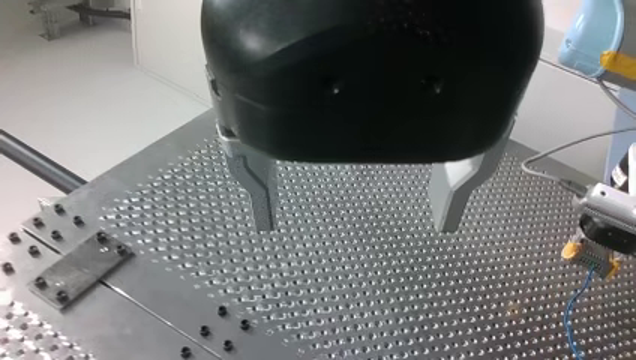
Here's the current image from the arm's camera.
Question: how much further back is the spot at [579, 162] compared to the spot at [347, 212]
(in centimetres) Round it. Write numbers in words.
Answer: sixty-two centimetres

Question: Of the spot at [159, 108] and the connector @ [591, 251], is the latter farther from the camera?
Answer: no

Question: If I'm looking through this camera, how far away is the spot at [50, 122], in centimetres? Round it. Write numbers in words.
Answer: one hundred sixty-five centimetres

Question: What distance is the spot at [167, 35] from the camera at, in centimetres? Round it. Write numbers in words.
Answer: one hundred seventy-nine centimetres

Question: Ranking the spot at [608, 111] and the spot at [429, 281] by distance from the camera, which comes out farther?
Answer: the spot at [608, 111]

